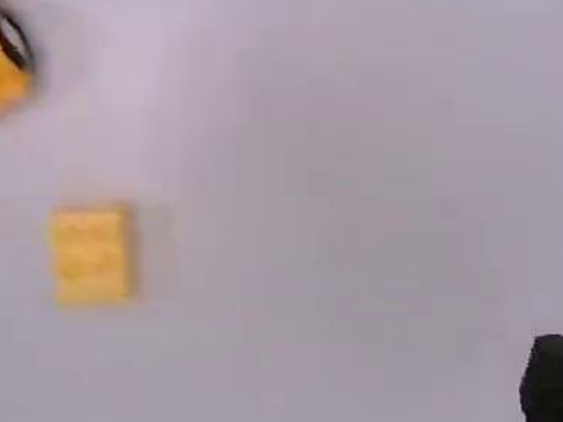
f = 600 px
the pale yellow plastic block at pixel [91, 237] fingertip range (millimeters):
175
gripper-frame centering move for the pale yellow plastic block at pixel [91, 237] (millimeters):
left: 64, then down: 72
